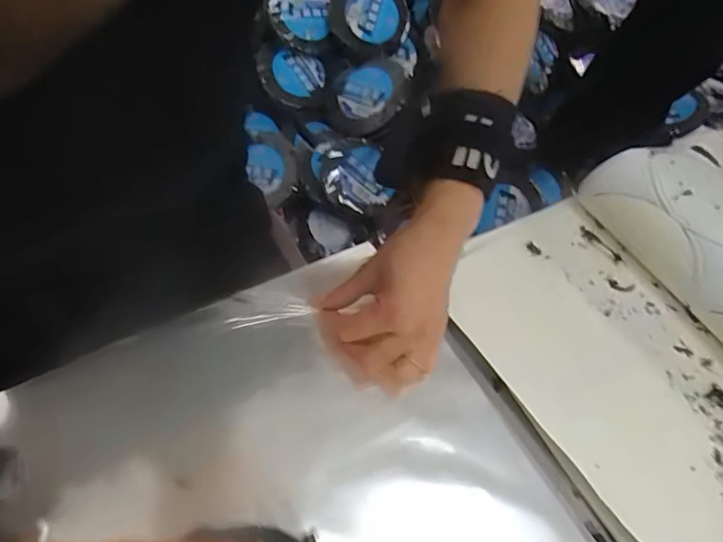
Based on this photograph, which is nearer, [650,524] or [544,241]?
[650,524]

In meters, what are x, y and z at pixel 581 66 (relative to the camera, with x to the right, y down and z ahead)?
(0.552, -0.519, 1.366)

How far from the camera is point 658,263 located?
510 mm

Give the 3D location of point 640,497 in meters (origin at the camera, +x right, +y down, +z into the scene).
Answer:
(0.199, 0.162, 0.402)

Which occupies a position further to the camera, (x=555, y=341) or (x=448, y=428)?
(x=555, y=341)

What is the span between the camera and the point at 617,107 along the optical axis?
1113mm

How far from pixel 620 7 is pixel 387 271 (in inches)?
59.44

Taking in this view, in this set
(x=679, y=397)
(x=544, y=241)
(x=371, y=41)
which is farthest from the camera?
(x=371, y=41)

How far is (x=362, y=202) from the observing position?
1.136m

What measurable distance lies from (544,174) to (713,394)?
0.850m

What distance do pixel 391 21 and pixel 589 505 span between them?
44.48 inches

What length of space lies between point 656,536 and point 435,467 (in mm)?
150

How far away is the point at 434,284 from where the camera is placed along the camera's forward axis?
0.405 meters

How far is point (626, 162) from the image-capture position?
533 millimetres

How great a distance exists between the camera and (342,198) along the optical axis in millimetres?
1148

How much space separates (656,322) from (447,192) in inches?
9.74

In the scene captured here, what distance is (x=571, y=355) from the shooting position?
18.68 inches

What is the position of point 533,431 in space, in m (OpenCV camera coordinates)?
(0.134, 0.126, 0.430)

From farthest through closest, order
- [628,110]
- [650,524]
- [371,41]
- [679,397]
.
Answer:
[371,41]
[628,110]
[679,397]
[650,524]

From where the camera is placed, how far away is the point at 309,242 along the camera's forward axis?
3.859ft

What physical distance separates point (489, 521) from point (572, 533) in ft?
0.174

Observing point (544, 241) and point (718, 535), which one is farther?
point (544, 241)

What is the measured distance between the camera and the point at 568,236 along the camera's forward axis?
53.4 cm
